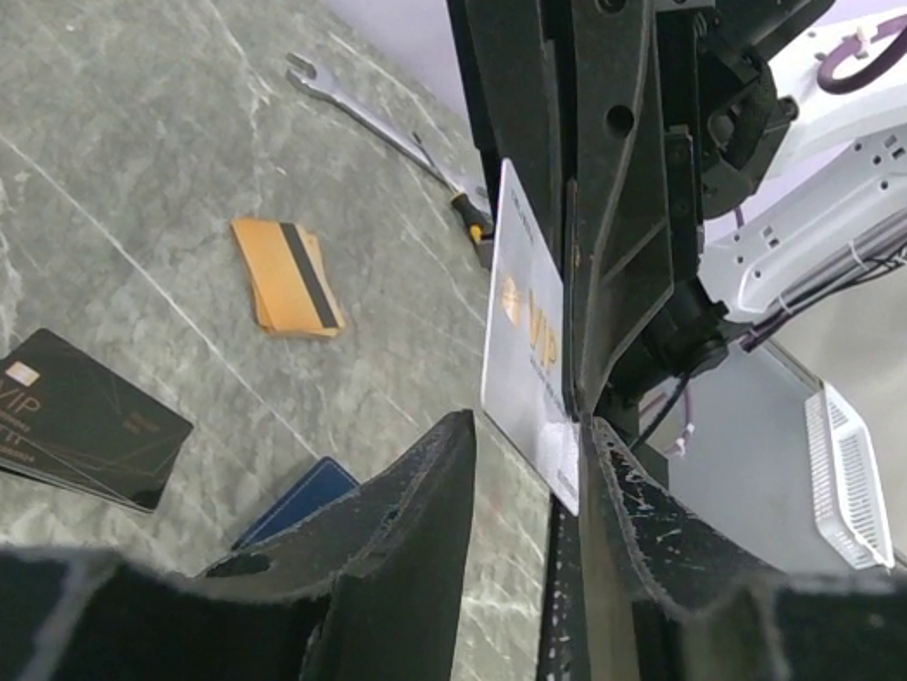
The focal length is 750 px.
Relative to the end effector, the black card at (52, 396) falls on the left.
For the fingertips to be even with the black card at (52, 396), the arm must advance 11.5 cm.
